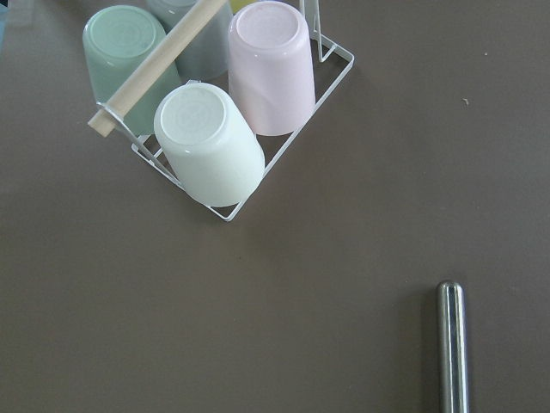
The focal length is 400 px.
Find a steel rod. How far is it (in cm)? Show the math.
Location: (452, 345)
Opposite edges: (439, 347), (466, 346)
Span in pixels = √((466 - 439)² + (347 - 346)²) = 27 px
Real span ≈ 2.4 cm
Depth = focal length · real span / span in pixels = 400 · 2.4 / 27 = 35.6 cm
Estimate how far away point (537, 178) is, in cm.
41.3
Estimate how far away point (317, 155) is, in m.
0.427
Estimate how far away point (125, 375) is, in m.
0.387
